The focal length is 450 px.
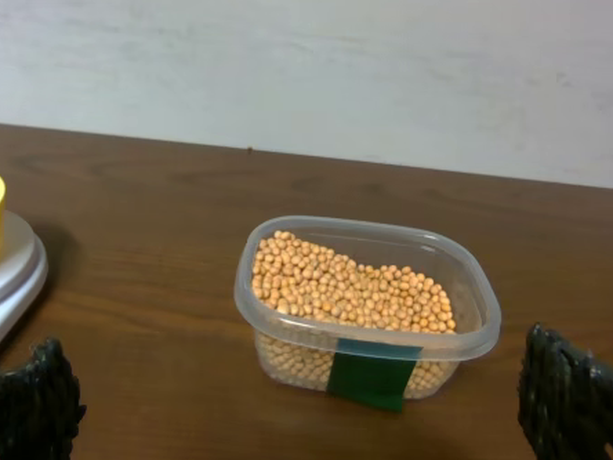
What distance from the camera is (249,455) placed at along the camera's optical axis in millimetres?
249

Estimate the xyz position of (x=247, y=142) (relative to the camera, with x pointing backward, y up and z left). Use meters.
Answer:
(-0.606, 0.118, 0.080)

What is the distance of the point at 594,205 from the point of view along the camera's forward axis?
1.864ft

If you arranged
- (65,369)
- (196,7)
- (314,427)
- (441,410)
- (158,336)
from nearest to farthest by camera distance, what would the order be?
(65,369) < (314,427) < (441,410) < (158,336) < (196,7)

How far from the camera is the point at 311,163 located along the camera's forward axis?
588 millimetres

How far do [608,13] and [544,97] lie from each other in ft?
0.353

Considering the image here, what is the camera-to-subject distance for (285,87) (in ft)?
1.861

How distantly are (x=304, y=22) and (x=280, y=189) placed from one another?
202 millimetres

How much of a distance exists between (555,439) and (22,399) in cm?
9.4

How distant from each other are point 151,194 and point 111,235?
0.085m

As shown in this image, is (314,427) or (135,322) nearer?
(314,427)

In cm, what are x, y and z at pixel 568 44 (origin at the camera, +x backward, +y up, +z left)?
(-54.5, 22.2, -31.4)

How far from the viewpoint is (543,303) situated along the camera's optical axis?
393mm

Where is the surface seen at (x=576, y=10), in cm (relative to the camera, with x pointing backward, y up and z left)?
(-52.5, 25.4, -31.2)

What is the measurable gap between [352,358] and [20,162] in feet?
1.539

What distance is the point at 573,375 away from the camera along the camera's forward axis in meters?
0.077

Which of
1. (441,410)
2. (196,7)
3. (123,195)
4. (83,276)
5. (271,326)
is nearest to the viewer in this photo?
(271,326)

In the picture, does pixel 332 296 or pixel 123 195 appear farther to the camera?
pixel 123 195

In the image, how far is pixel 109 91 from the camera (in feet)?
1.855

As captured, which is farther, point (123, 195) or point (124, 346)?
point (123, 195)

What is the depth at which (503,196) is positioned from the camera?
0.563 meters

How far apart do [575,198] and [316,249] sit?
43.4 centimetres

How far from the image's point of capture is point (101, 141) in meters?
0.580
